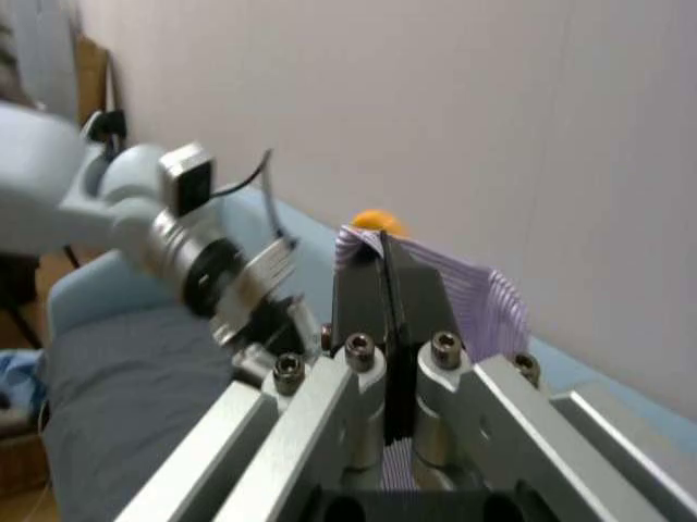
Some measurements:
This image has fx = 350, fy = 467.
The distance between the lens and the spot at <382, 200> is 84.9 centimeters.
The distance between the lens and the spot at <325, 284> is 94.8 centimeters.
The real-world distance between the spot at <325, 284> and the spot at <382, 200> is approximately 23.4 centimeters.
